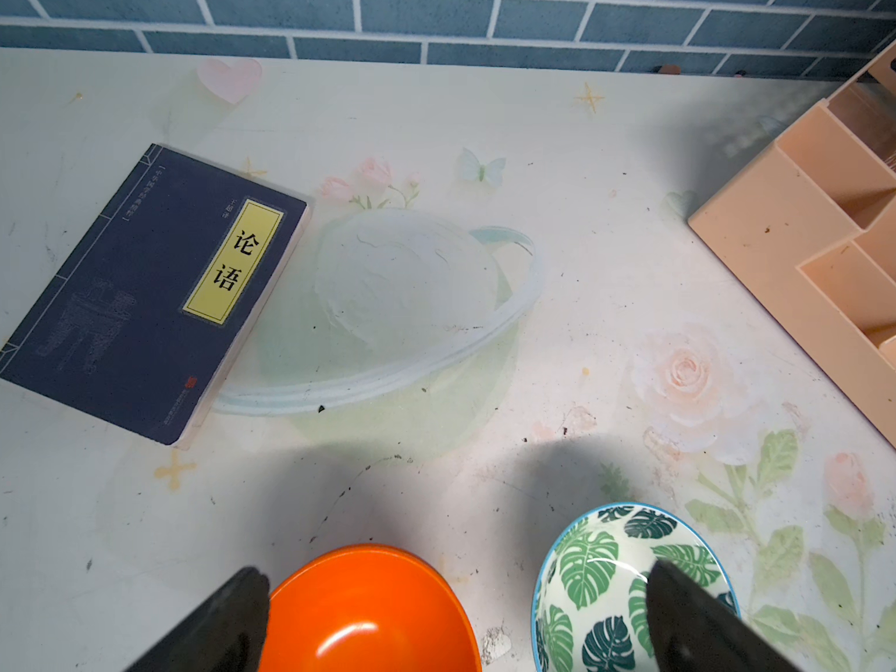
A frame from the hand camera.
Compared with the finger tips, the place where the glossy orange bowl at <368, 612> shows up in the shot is lower.
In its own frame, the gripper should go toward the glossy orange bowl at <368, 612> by 5.0 centimeters left and 14.1 centimeters down.
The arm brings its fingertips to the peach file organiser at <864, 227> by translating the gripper 27.6 centimeters right, 3.4 centimeters up and 20.6 centimeters forward.
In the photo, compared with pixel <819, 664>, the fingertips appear higher.
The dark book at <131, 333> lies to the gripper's left.
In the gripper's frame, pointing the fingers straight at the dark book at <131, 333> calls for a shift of 21.4 centimeters left and 2.3 centimeters down.
